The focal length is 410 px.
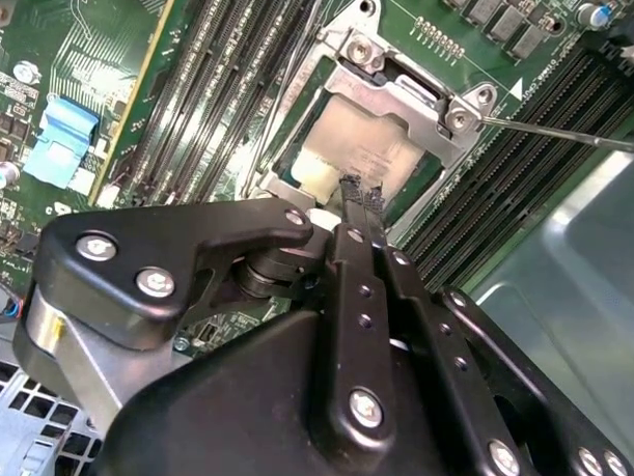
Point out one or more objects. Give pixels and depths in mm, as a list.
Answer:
- thin lever (571,135): 118 mm
- cpu (347,137): 157 mm
- cover (377,89): 148 mm

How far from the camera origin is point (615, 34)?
0.134 metres

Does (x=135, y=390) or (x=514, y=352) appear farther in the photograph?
(x=514, y=352)

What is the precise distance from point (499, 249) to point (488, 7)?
104mm

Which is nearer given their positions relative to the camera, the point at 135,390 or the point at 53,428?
the point at 135,390

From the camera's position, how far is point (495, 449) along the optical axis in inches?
2.56

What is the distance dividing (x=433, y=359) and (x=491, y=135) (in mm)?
115

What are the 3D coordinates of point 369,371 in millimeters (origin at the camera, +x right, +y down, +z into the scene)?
(9, 23, 70)

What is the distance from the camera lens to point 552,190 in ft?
0.579

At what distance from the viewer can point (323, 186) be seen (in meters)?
0.167

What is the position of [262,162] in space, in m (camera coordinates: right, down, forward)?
(-0.022, -0.030, 0.166)

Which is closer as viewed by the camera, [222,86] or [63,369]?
[63,369]

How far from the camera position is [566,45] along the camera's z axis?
14.8 centimetres

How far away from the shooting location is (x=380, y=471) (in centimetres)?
6.1

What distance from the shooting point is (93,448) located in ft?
0.728

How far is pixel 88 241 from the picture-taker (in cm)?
7.0

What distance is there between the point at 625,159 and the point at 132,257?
0.629 ft

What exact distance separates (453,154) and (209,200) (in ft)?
0.338
